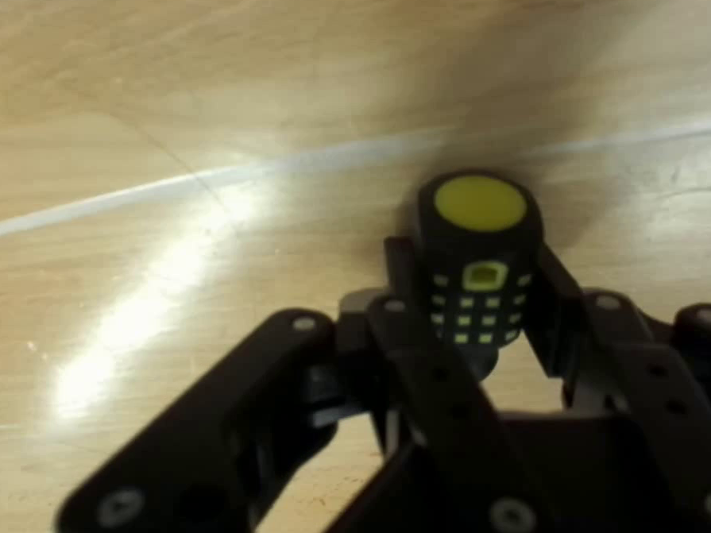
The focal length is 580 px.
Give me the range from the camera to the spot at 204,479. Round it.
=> 8 cm
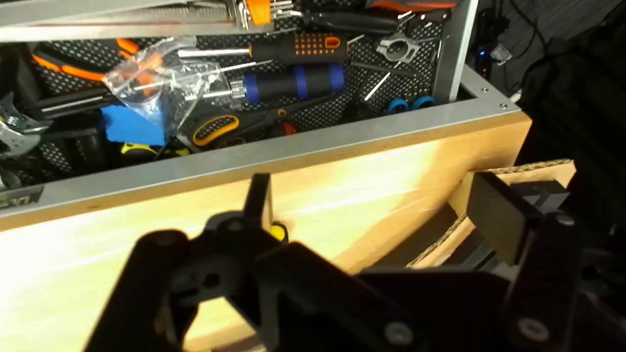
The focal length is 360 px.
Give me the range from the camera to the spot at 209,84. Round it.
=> 43 cm
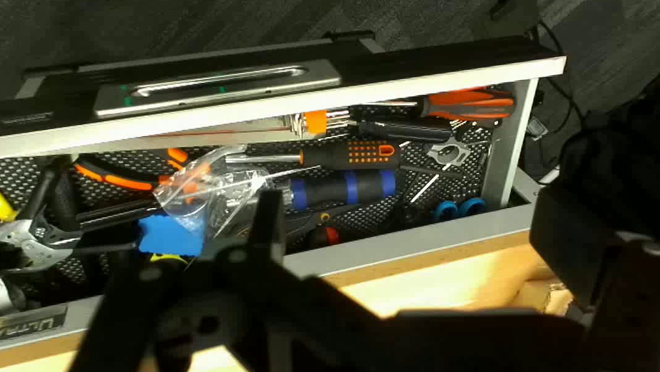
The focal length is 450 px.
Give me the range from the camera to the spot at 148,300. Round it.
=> 10 cm
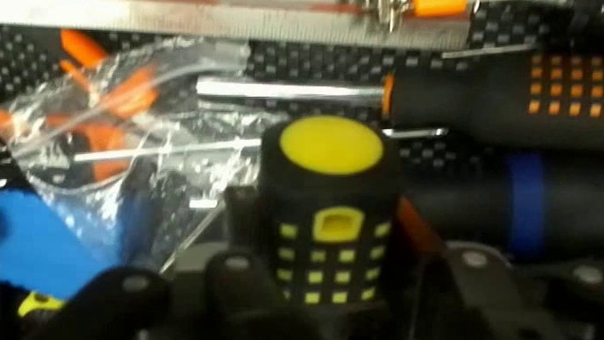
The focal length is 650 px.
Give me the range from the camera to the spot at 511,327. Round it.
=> 10 cm
